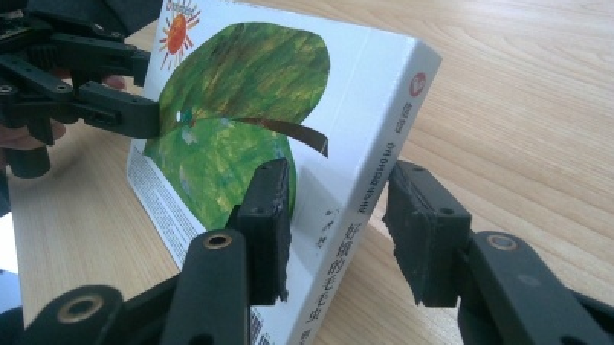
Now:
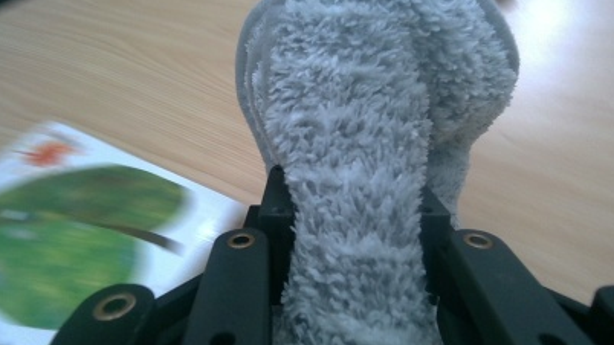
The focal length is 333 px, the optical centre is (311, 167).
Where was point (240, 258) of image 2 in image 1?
on the gripper
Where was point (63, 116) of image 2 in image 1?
hidden
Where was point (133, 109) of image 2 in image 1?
hidden
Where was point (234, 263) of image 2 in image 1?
on the gripper
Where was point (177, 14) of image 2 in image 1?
out of view
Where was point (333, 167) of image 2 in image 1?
out of view
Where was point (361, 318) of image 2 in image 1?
out of view
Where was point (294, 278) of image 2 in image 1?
moved
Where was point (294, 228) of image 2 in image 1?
moved
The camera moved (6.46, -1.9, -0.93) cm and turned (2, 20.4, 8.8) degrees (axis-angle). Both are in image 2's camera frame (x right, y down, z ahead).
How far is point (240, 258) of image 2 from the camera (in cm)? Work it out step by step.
In image 1: it moves with the camera, so can't triangulate
Depth by eye ≈ 6.5 cm
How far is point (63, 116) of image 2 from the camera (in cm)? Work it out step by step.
In image 1: hidden, so can't triangulate
Depth by eye ≈ 25.9 cm
